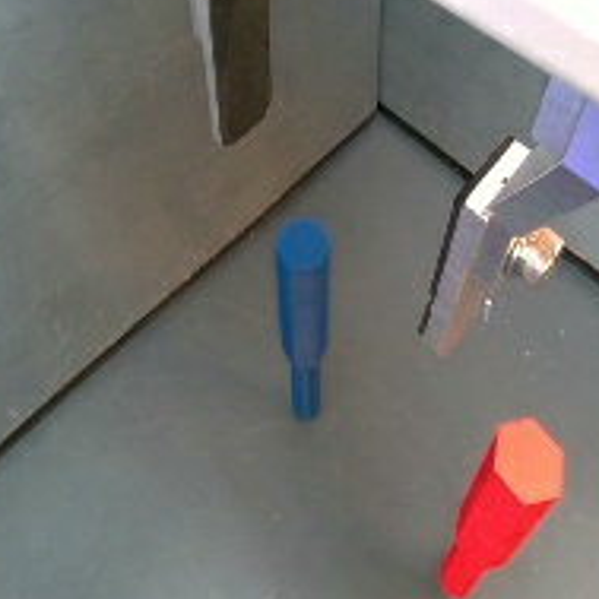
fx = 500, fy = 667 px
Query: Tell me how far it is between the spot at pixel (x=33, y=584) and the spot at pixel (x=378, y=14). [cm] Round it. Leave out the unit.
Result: 35
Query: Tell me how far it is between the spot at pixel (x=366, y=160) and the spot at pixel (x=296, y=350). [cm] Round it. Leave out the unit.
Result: 18
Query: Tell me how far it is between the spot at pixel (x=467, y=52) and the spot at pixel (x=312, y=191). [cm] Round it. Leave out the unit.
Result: 13
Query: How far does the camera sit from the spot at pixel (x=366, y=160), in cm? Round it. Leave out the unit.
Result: 37
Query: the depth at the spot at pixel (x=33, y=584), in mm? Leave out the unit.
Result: 236
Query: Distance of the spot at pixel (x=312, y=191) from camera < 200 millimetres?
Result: No.
